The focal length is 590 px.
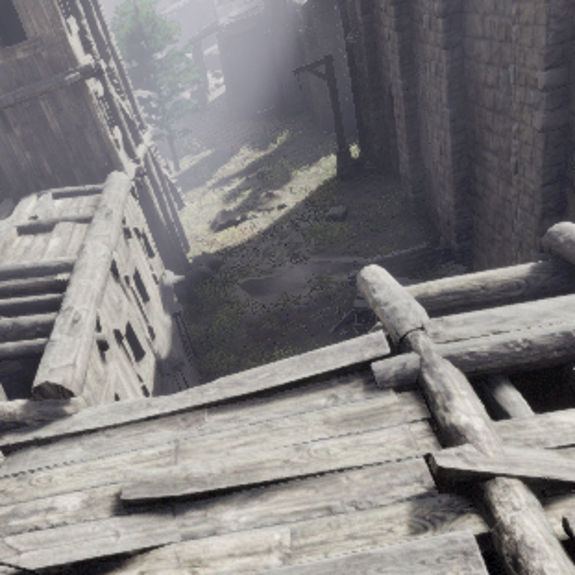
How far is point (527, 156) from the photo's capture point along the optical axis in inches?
505

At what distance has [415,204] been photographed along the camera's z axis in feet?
73.4

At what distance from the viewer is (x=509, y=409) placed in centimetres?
527

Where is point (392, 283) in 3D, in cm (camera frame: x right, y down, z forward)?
(117, 2, 746)

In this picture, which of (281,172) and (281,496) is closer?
(281,496)

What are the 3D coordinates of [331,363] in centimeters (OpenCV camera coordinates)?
(40, 77, 592)

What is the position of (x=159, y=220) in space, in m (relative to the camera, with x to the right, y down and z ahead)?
(-4.06, -2.00, 18.70)

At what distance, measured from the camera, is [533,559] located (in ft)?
12.2

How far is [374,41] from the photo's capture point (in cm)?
2477

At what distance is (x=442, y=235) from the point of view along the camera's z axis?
19.5 metres

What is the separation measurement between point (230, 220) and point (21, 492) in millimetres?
20875

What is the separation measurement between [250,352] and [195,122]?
3023 cm

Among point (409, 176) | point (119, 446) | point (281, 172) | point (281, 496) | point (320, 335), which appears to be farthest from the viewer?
point (281, 172)

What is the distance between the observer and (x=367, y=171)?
27.8m

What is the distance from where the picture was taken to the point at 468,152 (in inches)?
678

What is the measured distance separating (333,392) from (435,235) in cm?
1642

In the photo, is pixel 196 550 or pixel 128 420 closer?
pixel 196 550

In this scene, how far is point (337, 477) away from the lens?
4.76 meters

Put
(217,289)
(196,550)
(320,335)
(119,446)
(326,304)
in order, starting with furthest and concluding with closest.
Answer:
1. (217,289)
2. (326,304)
3. (320,335)
4. (119,446)
5. (196,550)

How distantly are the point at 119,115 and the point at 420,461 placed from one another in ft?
50.2

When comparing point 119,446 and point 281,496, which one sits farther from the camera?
point 119,446

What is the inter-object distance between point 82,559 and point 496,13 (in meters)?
13.5

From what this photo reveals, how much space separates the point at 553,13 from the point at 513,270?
16.8ft
